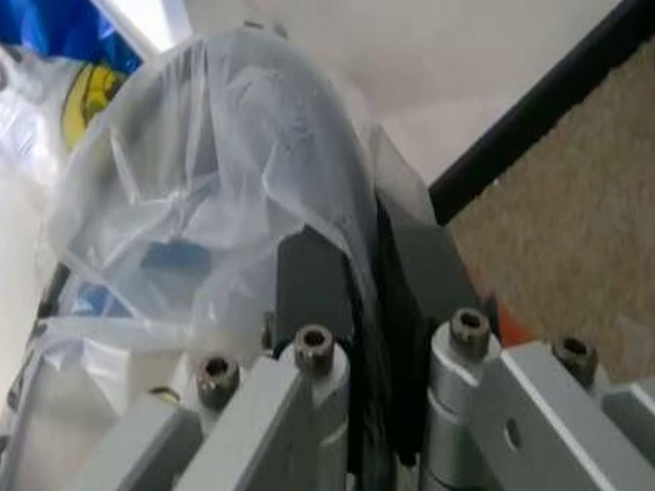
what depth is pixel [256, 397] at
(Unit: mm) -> Pixel [256, 397] sits about 72 mm away.
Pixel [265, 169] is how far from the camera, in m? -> The depth is 0.131 m.
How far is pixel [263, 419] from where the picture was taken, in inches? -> Pixel [263, 419] sits about 2.7 in away.
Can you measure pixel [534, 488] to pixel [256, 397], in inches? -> About 1.6 in.
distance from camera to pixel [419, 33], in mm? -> 449 mm.
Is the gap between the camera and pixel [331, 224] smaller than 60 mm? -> nope
